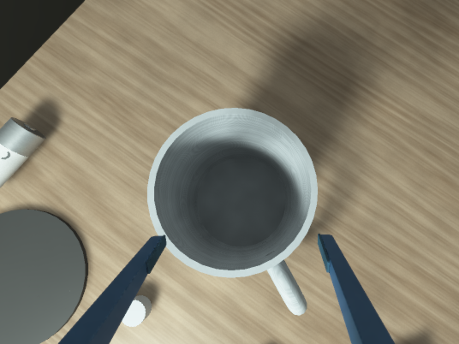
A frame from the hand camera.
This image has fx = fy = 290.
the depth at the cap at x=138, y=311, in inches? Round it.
Approximately 8 in.
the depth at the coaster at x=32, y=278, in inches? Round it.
Approximately 8 in.
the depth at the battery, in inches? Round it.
Approximately 8 in.
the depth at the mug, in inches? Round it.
Approximately 9 in.
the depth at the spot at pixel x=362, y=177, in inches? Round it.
Approximately 9 in.
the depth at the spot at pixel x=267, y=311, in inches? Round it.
Approximately 9 in.
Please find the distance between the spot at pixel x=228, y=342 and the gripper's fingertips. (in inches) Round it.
Approximately 6 in.
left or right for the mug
Left.
